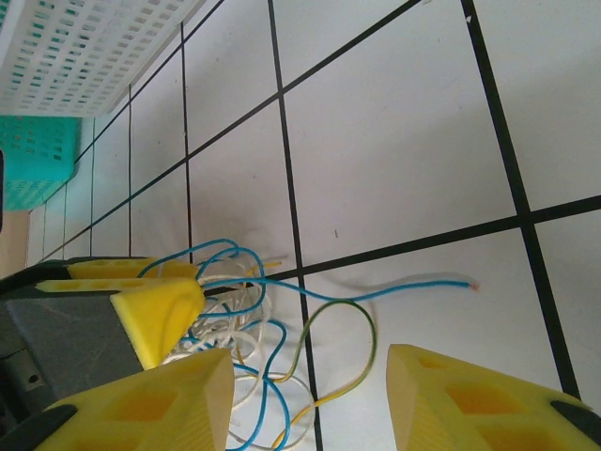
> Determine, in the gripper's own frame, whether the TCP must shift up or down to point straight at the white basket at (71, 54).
up
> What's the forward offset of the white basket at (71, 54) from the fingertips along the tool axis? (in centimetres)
23.9
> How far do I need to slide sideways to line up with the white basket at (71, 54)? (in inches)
left by 6.9
